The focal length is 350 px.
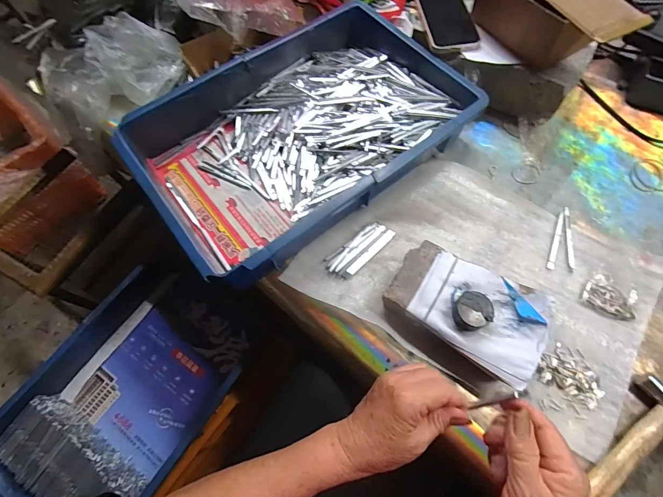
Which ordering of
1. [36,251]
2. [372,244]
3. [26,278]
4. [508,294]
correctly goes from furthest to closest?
[36,251] > [26,278] > [372,244] > [508,294]

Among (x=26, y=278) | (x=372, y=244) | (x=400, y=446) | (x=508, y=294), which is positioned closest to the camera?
(x=400, y=446)

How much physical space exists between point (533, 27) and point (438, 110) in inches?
5.82

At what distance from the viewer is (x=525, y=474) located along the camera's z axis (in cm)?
24.2

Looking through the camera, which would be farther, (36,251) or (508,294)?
(36,251)

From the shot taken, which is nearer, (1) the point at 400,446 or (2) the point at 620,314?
(1) the point at 400,446

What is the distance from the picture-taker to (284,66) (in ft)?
1.781

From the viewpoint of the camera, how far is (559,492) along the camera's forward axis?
0.232 m

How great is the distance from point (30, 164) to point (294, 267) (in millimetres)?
852

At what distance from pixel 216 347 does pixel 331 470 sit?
44.4 cm

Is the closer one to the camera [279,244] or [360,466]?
[360,466]

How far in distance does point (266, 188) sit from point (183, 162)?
5.27 inches

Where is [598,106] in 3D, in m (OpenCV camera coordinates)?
(0.420, -0.223, 0.524)

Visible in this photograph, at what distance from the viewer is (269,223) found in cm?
47.1

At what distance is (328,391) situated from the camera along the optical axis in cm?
46.3

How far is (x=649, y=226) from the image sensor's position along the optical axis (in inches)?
17.38

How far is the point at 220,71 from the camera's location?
495mm

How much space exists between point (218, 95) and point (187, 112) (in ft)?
0.166

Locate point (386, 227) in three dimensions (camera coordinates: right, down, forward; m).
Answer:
(0.075, -0.029, 0.468)

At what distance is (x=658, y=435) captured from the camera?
0.339 meters

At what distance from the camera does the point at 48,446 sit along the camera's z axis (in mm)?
565

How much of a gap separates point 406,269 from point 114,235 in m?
0.831

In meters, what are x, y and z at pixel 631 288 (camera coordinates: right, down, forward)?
(0.353, 0.047, 0.395)
